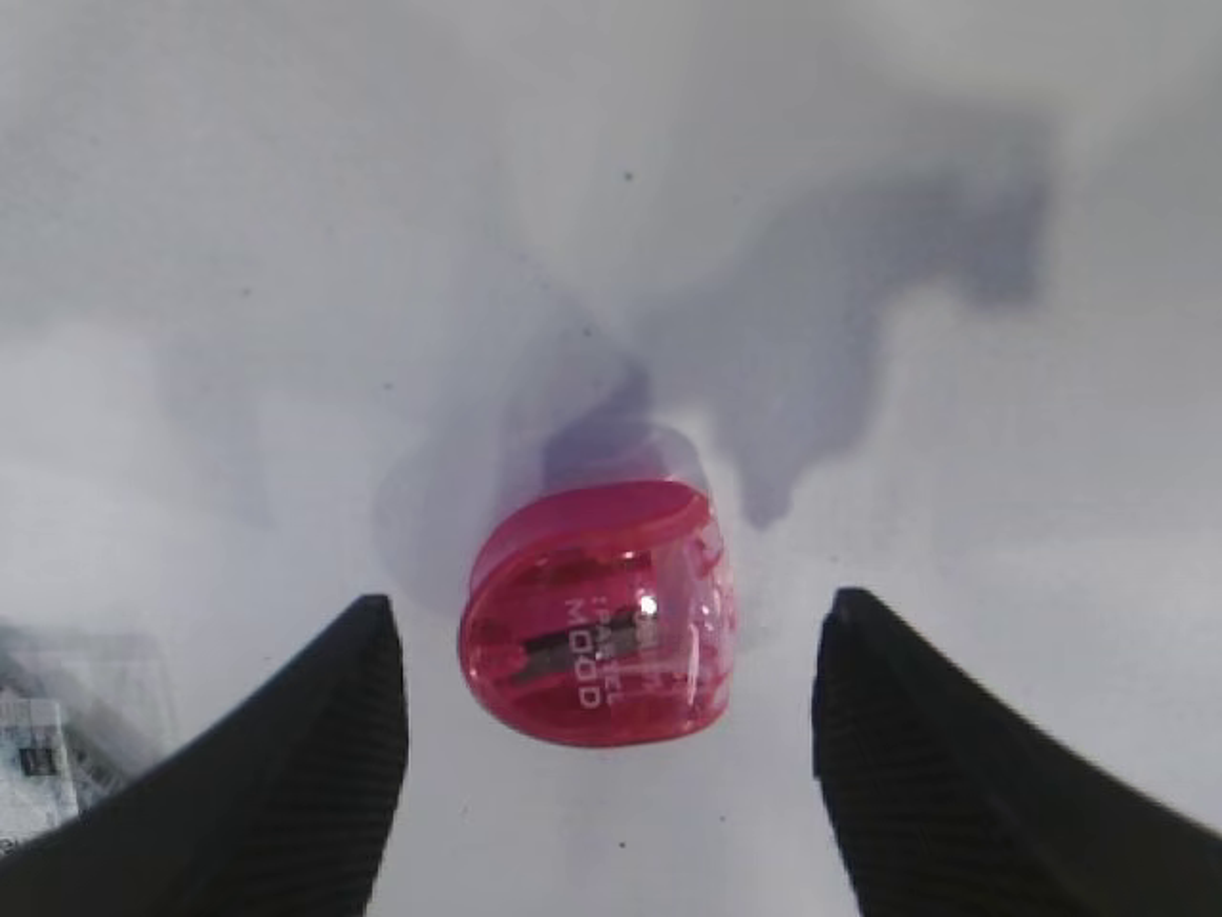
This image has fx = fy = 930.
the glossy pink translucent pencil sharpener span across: 4 cm.
